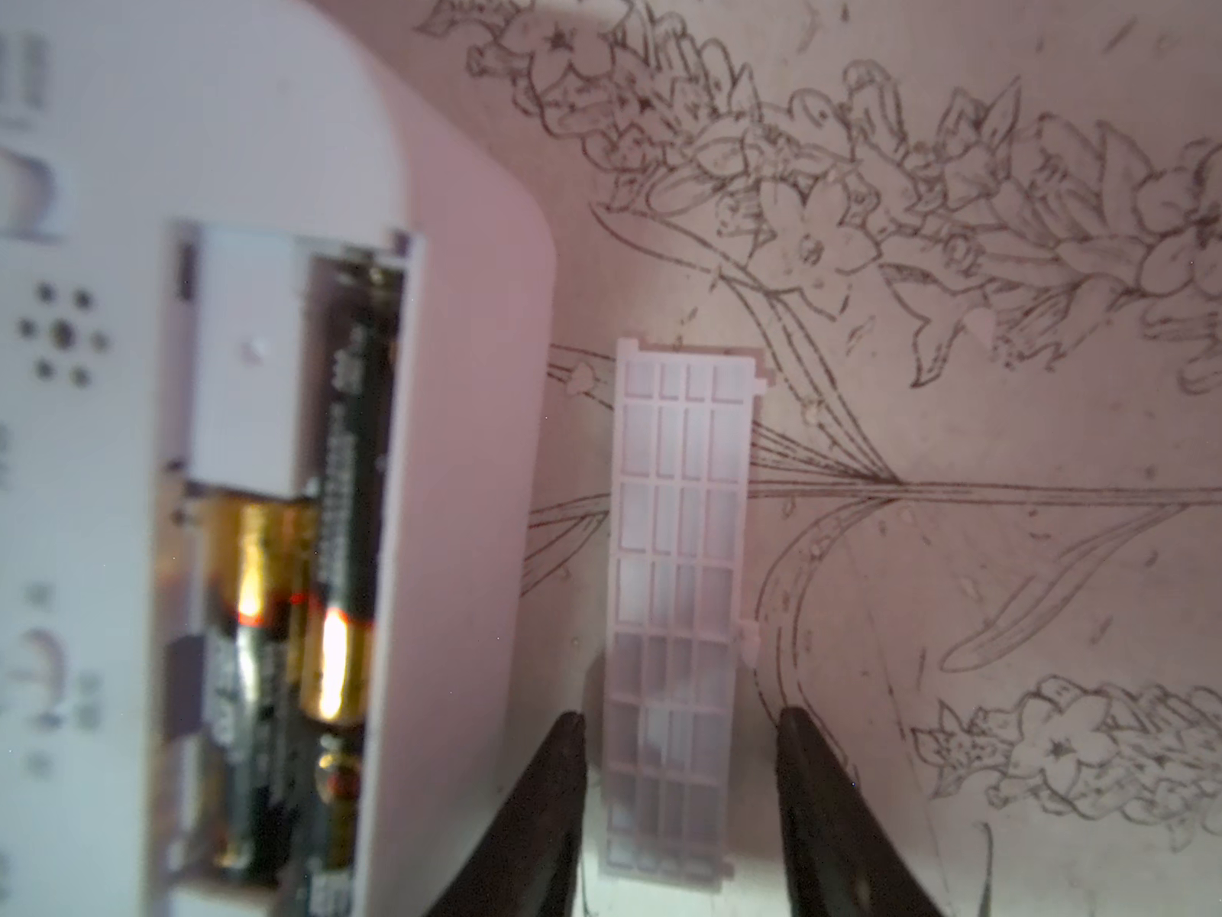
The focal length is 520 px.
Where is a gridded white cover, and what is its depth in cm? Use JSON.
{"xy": [684, 396], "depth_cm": 9.2}
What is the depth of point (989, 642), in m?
0.093
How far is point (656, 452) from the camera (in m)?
0.093
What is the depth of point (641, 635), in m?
0.096
